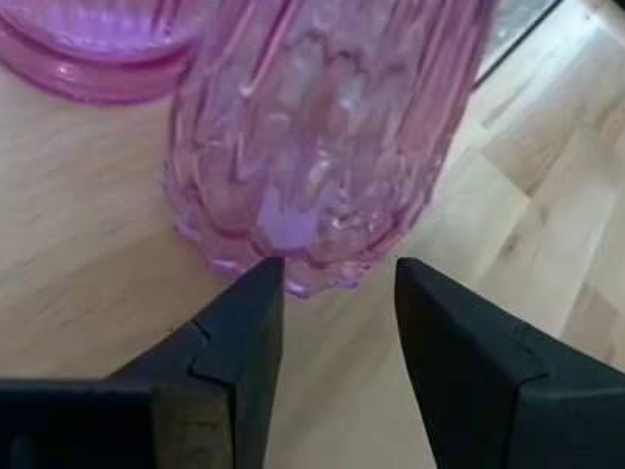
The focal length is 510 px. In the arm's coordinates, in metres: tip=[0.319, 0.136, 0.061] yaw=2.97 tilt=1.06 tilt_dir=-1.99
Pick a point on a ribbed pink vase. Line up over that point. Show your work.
Ribbed pink vase: pixel (320, 103)
Going straight down, the gripper lands at: (297, 329)
Error right in the image ≈ -0.019 m, after correcting for the viewing angle (in raw pixels, the point is right of the landing spot)
Error up in the image ≈ 0.020 m
Image right, in the arm's axes = (cos(yaw), sin(yaw)) = (cos(2.97), sin(2.97)) = (-0.985, 0.171)
Image up, in the arm's axes = (-sin(yaw), cos(yaw)) = (-0.171, -0.985)
Move = error right * image right + error up * image up = -0.019 * (-0.985, 0.171) + 0.020 * (-0.171, -0.985) = (0.015, -0.023) m
Target = tip + move = (0.319, 0.136) + (0.015, -0.023) = (0.334, 0.113) m
Distance to move = sqrt(0.015^2 + (-0.023)^2) = 0.027 m
Lined up already (within 0.02 m)? 0.027 >= 0.02, so no
